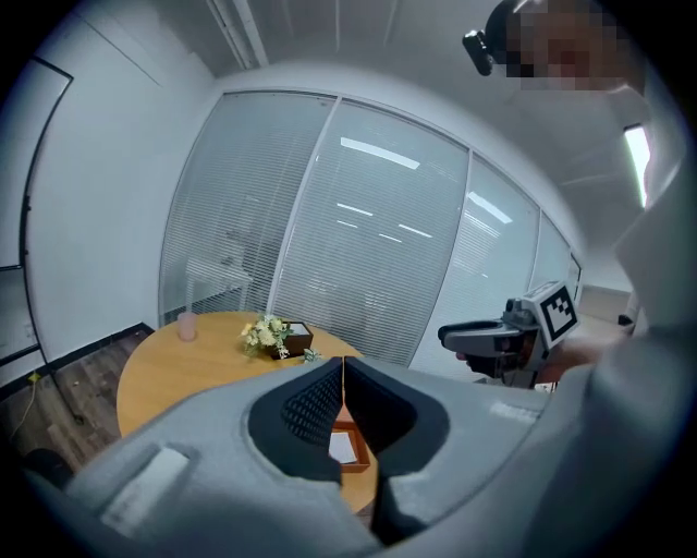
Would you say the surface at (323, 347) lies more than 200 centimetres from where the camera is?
no
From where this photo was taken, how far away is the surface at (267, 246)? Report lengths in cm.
100.4 centimetres
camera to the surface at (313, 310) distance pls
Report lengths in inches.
42.0 inches
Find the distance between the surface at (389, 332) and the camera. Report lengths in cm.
112.1 centimetres
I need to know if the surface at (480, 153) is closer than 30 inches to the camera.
no
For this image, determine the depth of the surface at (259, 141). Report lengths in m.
0.910 metres
